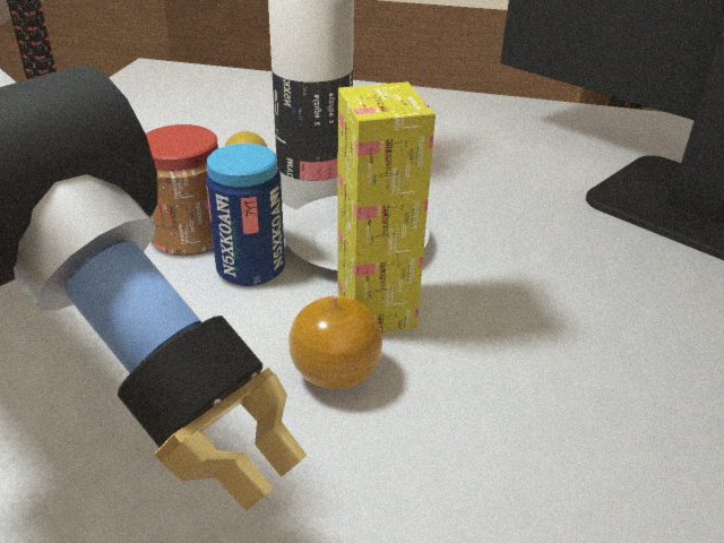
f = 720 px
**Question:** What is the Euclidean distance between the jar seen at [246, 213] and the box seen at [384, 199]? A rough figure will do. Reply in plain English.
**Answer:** The Euclidean distance from the jar seen at [246, 213] to the box seen at [384, 199] measures 6in.

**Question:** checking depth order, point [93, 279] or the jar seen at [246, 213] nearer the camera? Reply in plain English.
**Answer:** In this photo, of point [93, 279] and the jar seen at [246, 213], the one closer to the camera is point [93, 279].

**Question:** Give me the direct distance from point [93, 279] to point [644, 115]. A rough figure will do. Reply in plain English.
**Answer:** The actual distance between point [93, 279] and point [644, 115] is close to 36in.

